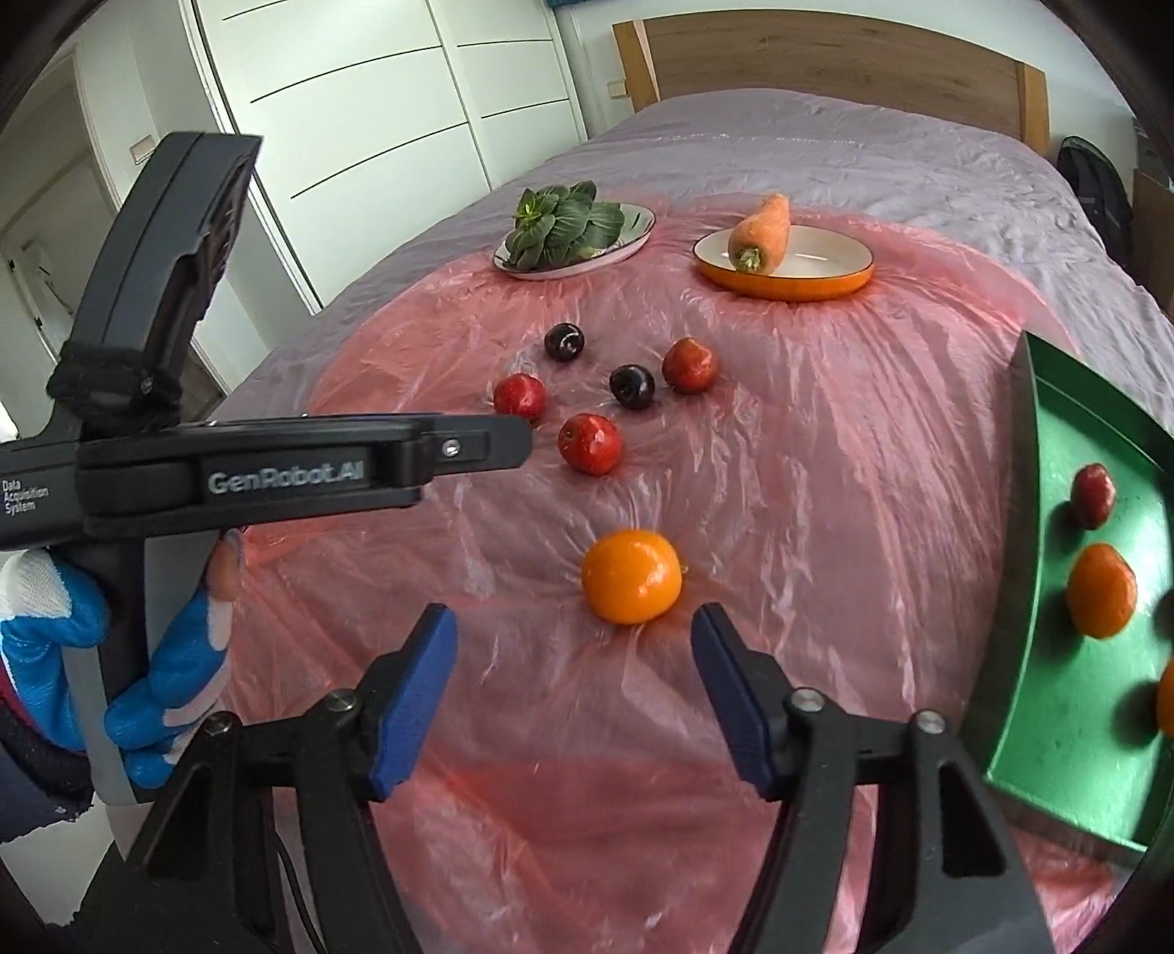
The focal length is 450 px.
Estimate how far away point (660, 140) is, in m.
0.852
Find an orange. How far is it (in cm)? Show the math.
Pixel: (630, 577)
Endpoints: (584, 599), (677, 555)
Size in the image = sqrt((677 - 584)^2 + (599 - 555)^2) = 103 px
True size ≈ 4.1 cm
Depth = focal length * true size / size in the image = 450 * 4.1 / 103 = 17.9 cm
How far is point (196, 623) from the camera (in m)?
0.095
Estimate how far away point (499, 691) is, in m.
0.170
